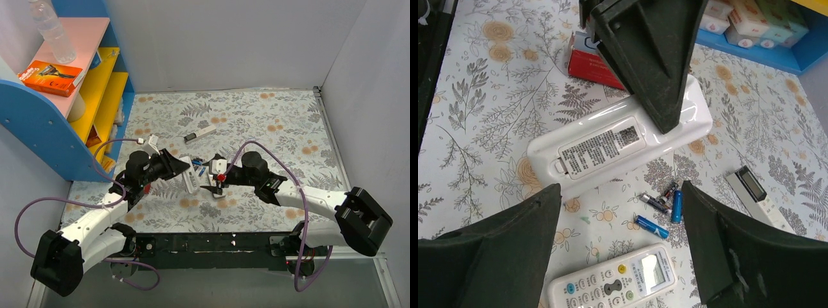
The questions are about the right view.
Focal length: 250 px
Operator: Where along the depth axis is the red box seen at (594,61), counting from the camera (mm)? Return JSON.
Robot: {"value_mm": 338}
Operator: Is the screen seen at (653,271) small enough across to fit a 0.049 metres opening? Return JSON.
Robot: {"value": true}
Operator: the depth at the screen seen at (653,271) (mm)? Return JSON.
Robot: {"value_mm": 262}
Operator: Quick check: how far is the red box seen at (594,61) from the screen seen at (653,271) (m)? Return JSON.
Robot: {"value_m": 0.269}
